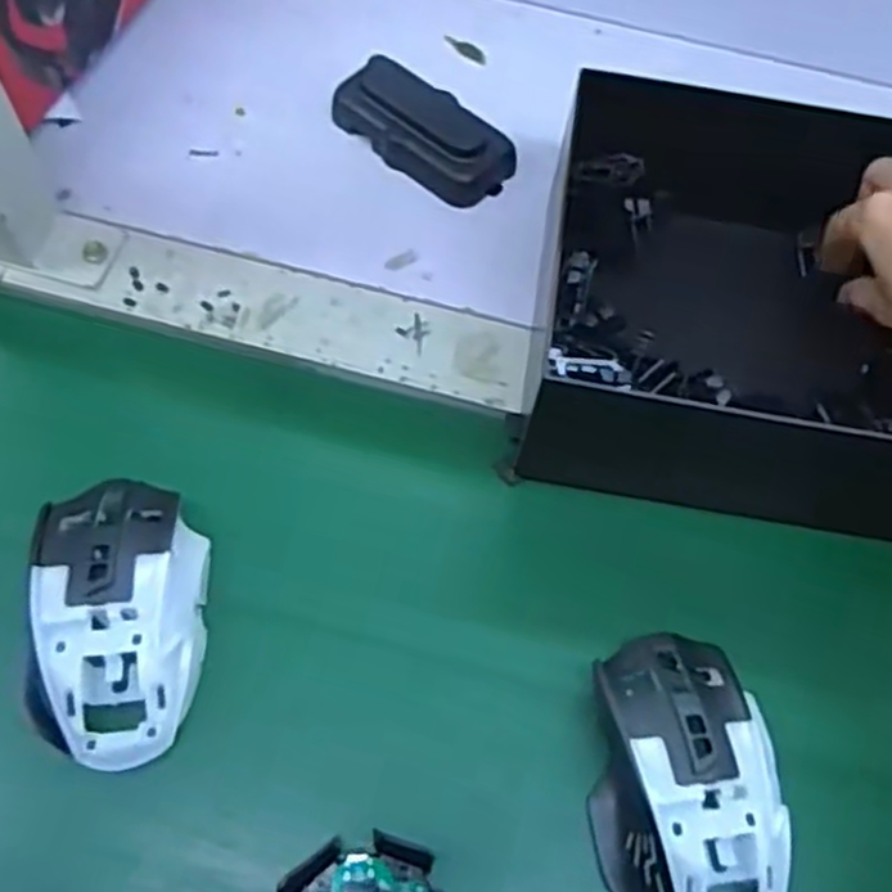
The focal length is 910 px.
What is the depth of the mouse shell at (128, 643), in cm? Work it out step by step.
Edges: (121, 479), (114, 771)
True span ≈ 11.8 cm
Apparent span = √((121 − 114)² + (771 − 479)²) = 292 px
Depth = focal length × true span ÷ apparent span = 910 × 11.8 ÷ 292 = 36.8 cm
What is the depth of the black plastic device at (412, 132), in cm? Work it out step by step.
Edges: (347, 77), (500, 192)
True span ≈ 10.8 cm
Apparent span = √((500 − 347)² + (192 − 77)²) = 191 px
Depth = focal length × true span ÷ apparent span = 910 × 10.8 ÷ 191 = 51.5 cm
